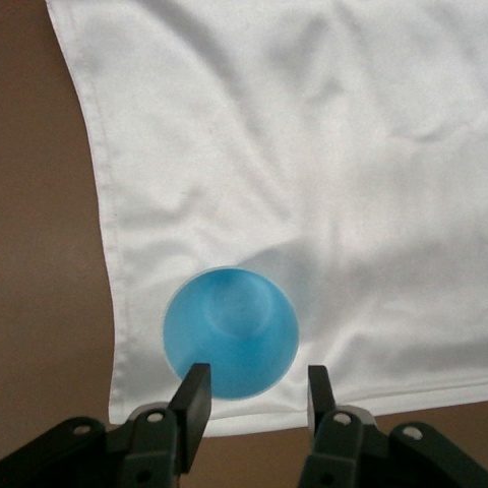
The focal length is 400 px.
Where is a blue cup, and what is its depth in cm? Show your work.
Location: (231, 331)
Endpoints: (172, 297), (289, 368)
Apparent size = sqrt((289 - 172)^2 + (368 - 297)^2) = 137 px
Real size: about 8.1 cm
Distance from the camera = focal length * real size / apparent size = 400 * 8.1 / 137 = 23.6 cm
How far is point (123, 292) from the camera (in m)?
0.30
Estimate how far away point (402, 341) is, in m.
0.30
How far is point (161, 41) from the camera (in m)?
0.28
